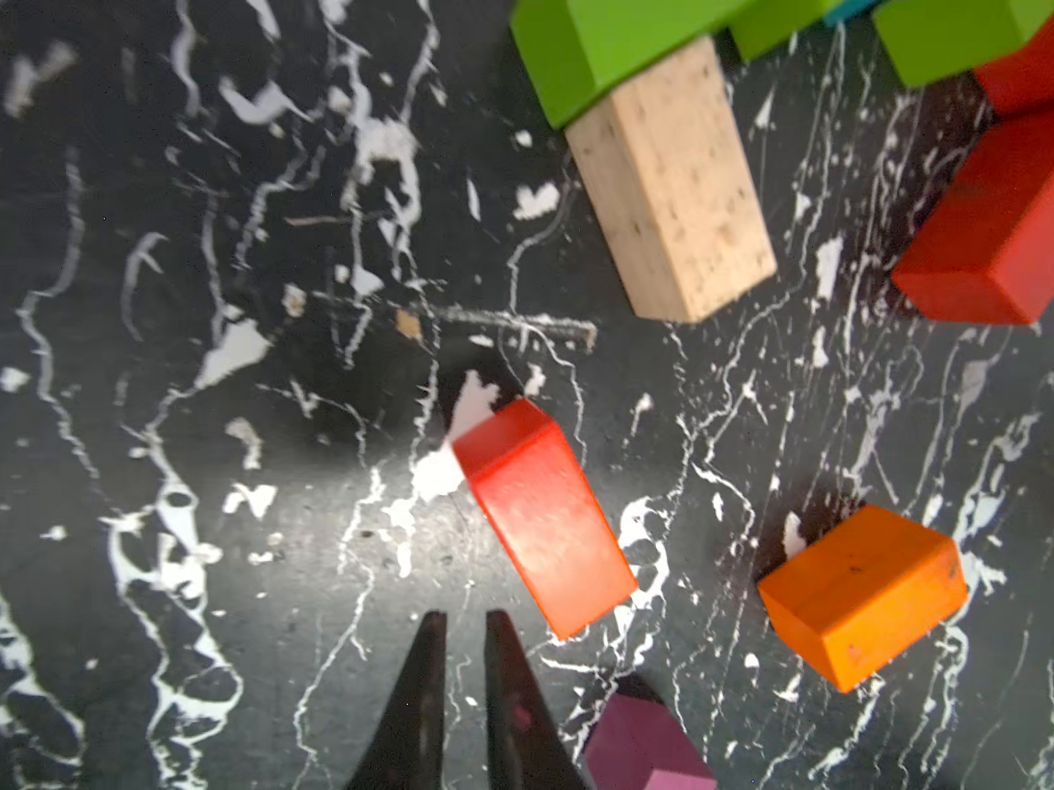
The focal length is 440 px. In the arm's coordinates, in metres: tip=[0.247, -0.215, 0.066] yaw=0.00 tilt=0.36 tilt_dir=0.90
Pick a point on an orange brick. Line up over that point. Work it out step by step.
Orange brick: pixel (871, 588)
Where the gripper would land: (433, 518)
Error right in the picture ≈ 0.151 m
Error up in the picture ≈ -0.029 m
Picture right, in the arm's axes = (cos(yaw), sin(yaw)) = (cos(0.00), sin(0.00)) = (1.000, 0.000)
Picture up, in the arm's axes = (-sin(yaw), cos(yaw)) = (0.000, 1.000)
Move = error right × picture right + error up × picture up = 0.151 × (1.000, 0.000) + (-0.029) × (0.000, 1.000) = (0.151, -0.029) m
Goal = tip + move = (0.247, -0.215) + (0.151, -0.029) = (0.398, -0.244) m
Length of the move = √(0.151² + (-0.029)²) = 0.154 m
Lined up before moving (within 0.02 m)? 0.154 ≥ 0.02, so no
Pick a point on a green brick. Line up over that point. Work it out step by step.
Green brick: pixel (941, 37)
Where the gripper would land: (433, 518)
Error right in the picture ≈ 0.157 m
Error up in the picture ≈ 0.139 m
Picture right, in the arm's axes = (cos(yaw), sin(yaw)) = (cos(0.00), sin(0.00)) = (1.000, 0.000)
Picture up, in the arm's axes = (-sin(yaw), cos(yaw)) = (0.000, 1.000)
Move = error right × picture right + error up × picture up = 0.157 × (1.000, 0.000) + 0.139 × (0.000, 1.000) = (0.157, 0.139) m
Goal = tip + move = (0.247, -0.215) + (0.157, 0.139) = (0.404, -0.076) m
Length of the move = √(0.157² + 0.139²) = 0.210 m
Lined up before moving (within 0.02 m)? 0.210 ≥ 0.02, so no
